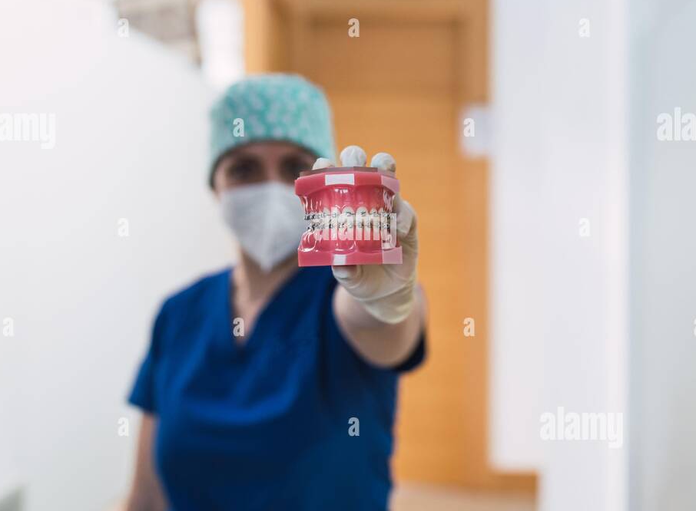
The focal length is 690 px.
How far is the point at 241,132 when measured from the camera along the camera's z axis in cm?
96

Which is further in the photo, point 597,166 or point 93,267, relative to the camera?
point 93,267

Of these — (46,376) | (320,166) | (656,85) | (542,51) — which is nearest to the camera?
(320,166)

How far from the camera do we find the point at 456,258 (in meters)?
3.03

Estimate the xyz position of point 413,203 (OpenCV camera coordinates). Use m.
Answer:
(0.28, -0.22, 2.97)

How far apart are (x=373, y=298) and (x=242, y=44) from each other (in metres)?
1.99

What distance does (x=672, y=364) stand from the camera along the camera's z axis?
3.46 ft

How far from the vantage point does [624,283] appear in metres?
1.21

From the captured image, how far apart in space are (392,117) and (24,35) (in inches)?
75.6

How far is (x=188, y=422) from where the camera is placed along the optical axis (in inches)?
37.2

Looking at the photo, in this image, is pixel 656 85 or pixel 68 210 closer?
pixel 656 85

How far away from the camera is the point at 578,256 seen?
129cm

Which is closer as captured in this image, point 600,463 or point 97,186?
point 600,463

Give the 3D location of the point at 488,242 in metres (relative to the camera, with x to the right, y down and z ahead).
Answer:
(0.61, -0.05, 2.97)

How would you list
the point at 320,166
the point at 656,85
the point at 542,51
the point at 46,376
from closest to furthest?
the point at 320,166, the point at 656,85, the point at 46,376, the point at 542,51

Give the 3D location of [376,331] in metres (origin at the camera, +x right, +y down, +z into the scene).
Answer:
(0.03, 0.09, 0.81)

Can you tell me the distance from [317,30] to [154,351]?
7.36 feet

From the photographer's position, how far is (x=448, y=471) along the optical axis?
303 centimetres

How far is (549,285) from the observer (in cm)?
133

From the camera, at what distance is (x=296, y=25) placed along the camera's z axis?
9.71 ft

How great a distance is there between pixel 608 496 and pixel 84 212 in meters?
1.21

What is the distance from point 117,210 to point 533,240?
6.14 feet

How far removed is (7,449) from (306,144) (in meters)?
0.83
